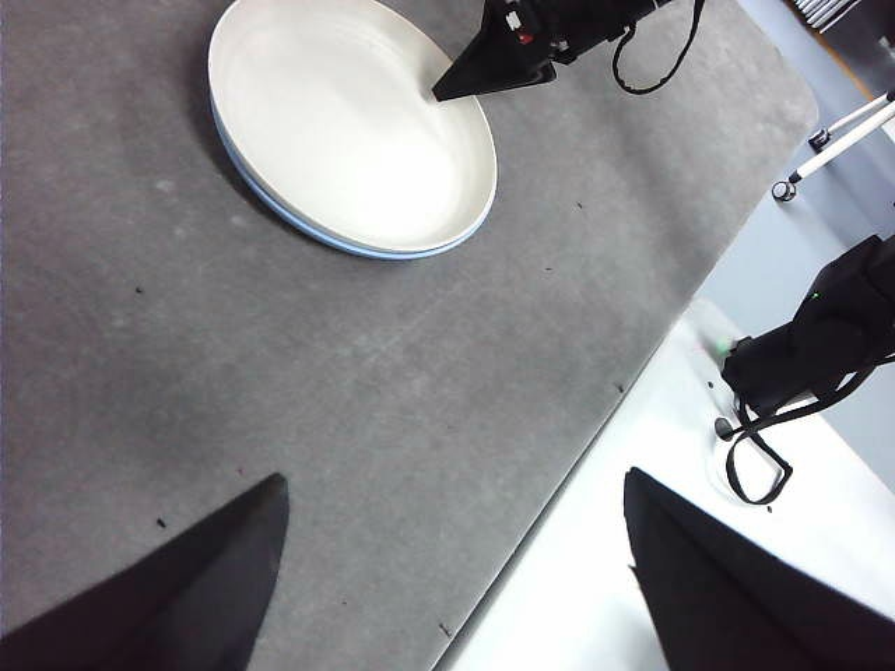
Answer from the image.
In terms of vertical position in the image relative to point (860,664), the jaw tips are further up.
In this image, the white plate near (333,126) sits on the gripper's left.
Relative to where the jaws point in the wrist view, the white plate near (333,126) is 53mm up.
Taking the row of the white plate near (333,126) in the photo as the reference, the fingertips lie below it.
